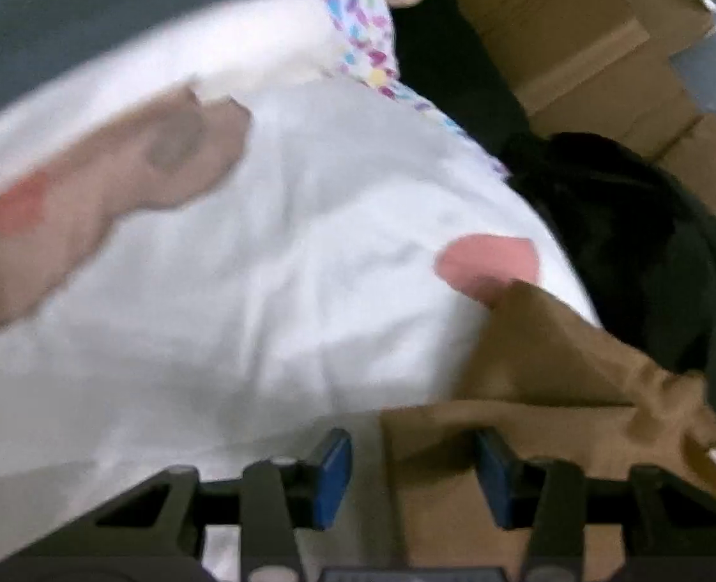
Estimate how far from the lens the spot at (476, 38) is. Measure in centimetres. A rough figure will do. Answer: 40
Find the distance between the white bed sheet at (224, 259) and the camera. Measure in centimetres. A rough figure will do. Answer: 17
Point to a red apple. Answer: no red apple in view
